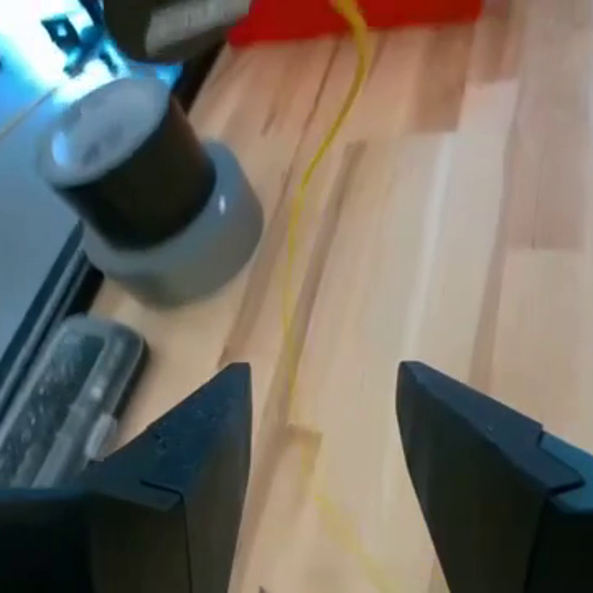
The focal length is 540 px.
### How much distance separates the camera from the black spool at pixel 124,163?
Approx. 333 mm.

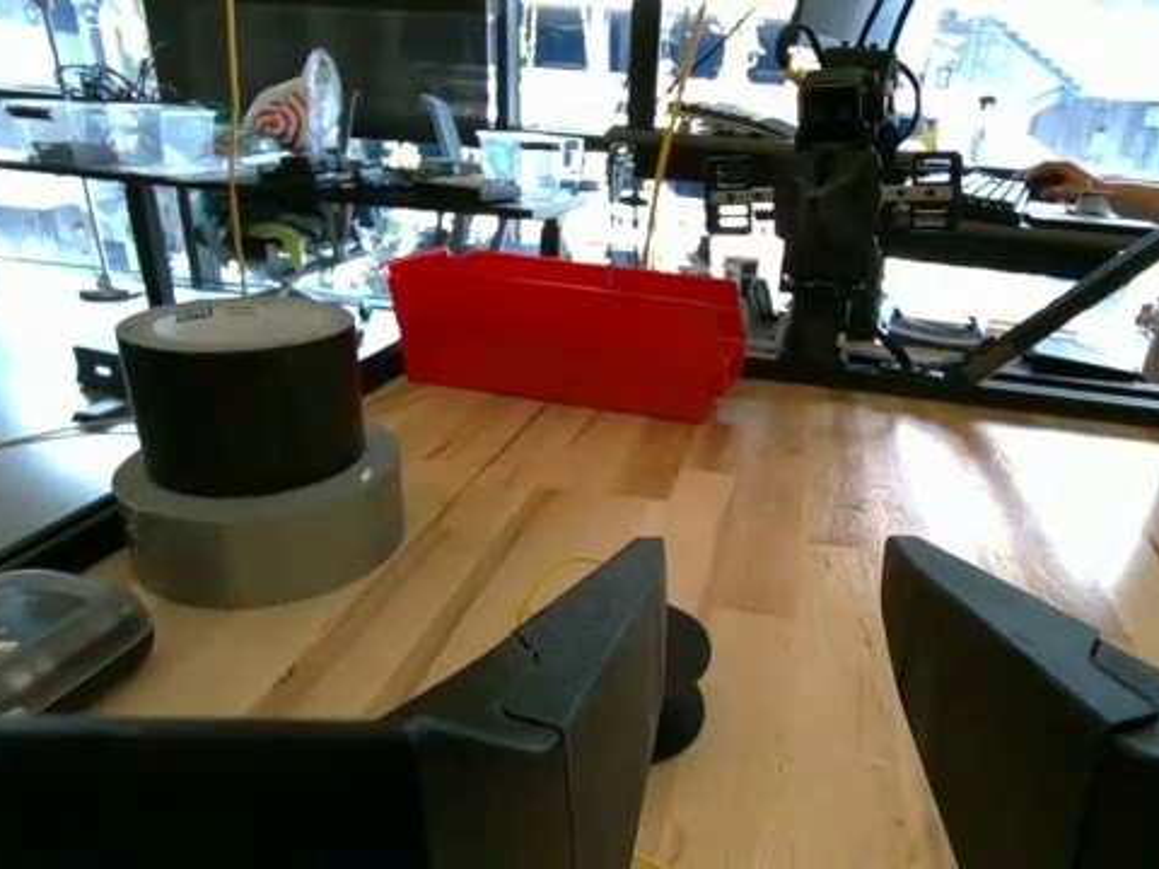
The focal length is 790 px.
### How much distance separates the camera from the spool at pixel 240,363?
Approx. 357 mm.

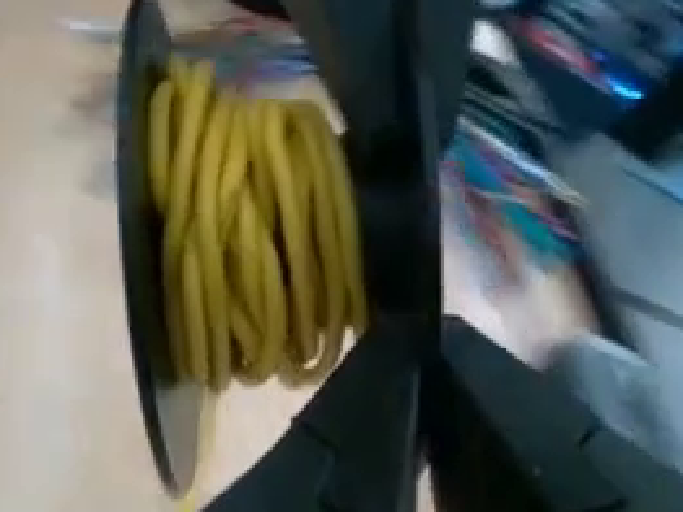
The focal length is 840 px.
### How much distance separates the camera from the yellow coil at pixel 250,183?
Approx. 118 mm.

